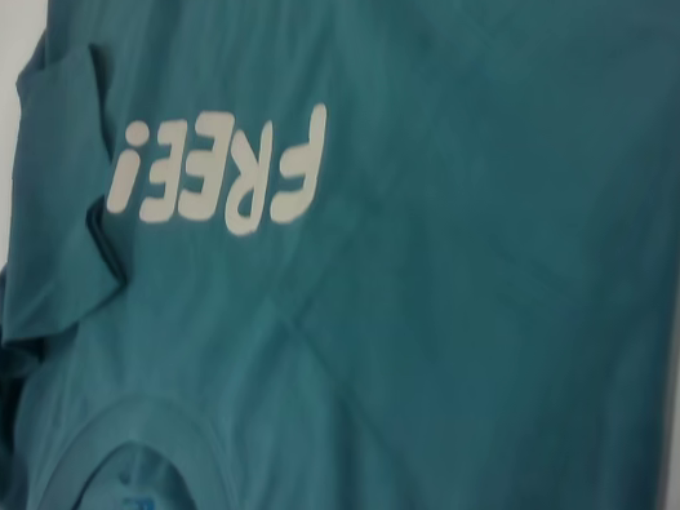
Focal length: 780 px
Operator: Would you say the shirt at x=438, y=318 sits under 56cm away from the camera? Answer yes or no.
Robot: Yes
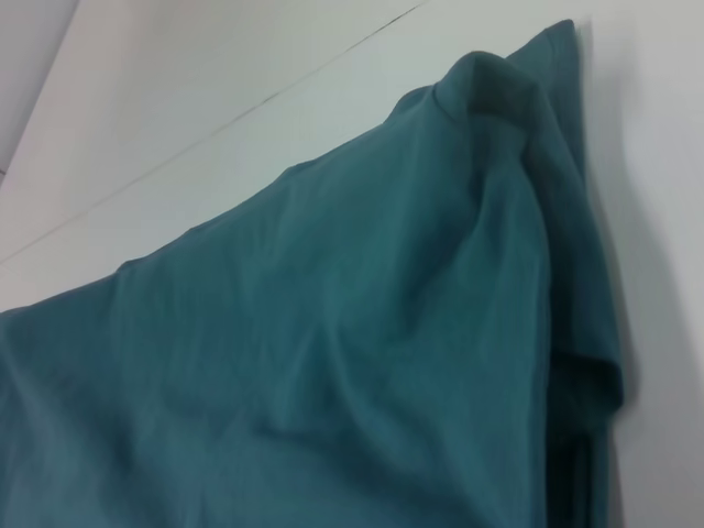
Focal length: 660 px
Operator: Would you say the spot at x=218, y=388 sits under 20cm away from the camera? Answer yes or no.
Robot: No
